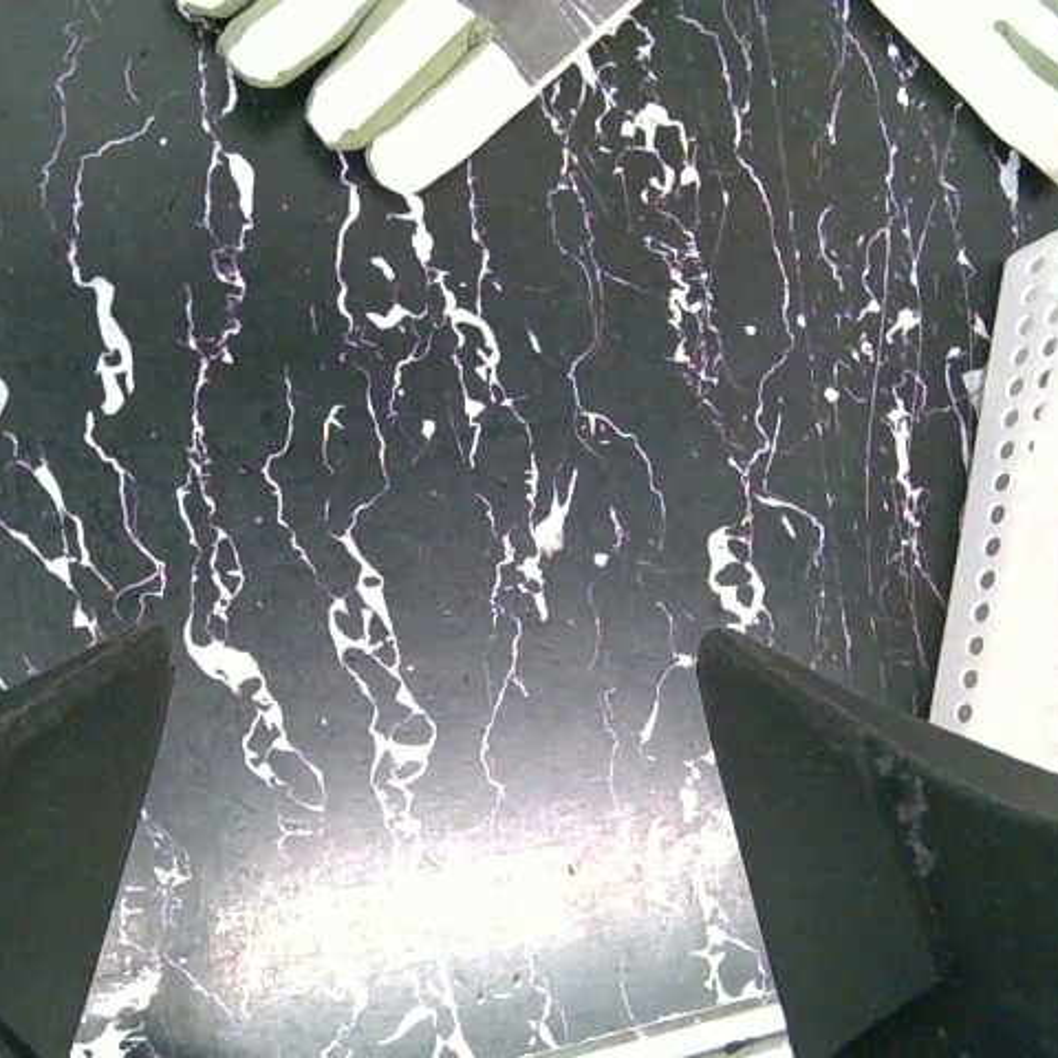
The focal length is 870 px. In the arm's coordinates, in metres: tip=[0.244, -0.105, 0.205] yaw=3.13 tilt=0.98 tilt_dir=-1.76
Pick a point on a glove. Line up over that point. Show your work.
Glove: at (426, 78)
Going straight down, the gripper lands at: (314, 625)
Error right in the picture ≈ 0.040 m
Error up in the picture ≈ 0.221 m
Picture right, in the arm's axes = (cos(yaw), sin(yaw)) = (cos(3.13), sin(3.13)) = (-1.000, 0.012)
Picture up, in the arm's axes = (-sin(yaw), cos(yaw)) = (-0.012, -1.000)
Move = error right · picture right + error up · picture up = 0.040 · (-1.000, 0.012) + 0.221 · (-0.012, -1.000) = (-0.043, -0.221) m
Goal = tip + move = (0.244, -0.105) + (-0.043, -0.221) = (0.201, -0.326) m
Distance to move = √((-0.043)² + (-0.221)²) = 0.225 m
Lined up before the move (within 0.02 m)? 0.225 ≥ 0.02, so no
